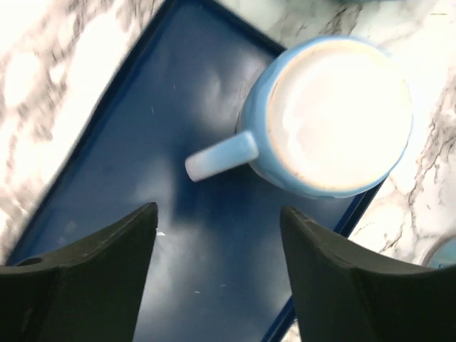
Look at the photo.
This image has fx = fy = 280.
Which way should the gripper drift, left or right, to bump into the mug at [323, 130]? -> right
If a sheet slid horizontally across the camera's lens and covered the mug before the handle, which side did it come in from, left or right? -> right
